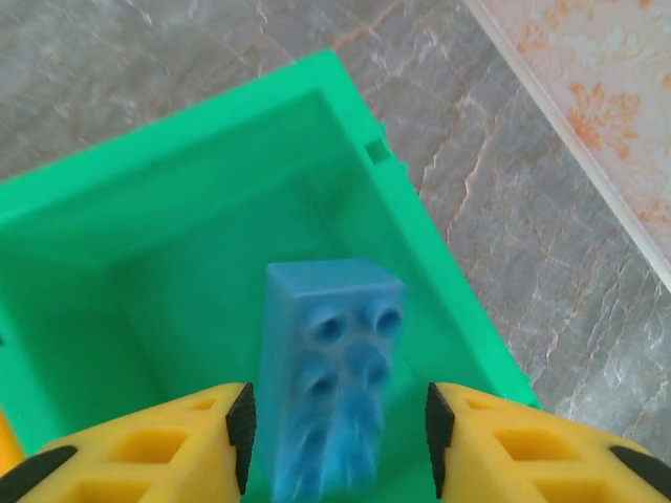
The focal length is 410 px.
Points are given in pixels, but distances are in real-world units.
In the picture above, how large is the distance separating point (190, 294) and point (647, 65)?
261mm

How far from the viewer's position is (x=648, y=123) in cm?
23.4

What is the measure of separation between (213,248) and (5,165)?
98 mm

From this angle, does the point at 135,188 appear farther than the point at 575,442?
Yes

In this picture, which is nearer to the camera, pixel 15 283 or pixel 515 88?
pixel 15 283

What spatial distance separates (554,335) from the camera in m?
0.206

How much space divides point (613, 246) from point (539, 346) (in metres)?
0.070

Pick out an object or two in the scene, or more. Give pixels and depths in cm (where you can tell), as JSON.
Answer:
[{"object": "wall", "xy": [619, 126], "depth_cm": 24.9}, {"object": "green bin", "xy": [211, 147], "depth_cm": 12.1}, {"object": "blue brick", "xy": [330, 347]}]

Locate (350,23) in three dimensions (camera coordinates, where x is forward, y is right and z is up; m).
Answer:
(0.213, 0.006, 0.118)

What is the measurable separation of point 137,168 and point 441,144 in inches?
5.92

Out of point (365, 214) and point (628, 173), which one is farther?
point (628, 173)

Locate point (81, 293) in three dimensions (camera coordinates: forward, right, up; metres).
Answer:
(0.142, -0.090, -0.016)

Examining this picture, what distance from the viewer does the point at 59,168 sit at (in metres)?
0.108

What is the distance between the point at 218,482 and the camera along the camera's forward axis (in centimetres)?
7.0

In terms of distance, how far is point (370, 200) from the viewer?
0.130 meters

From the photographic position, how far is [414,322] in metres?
0.149

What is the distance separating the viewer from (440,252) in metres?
0.120

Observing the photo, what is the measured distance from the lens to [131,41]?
0.640ft
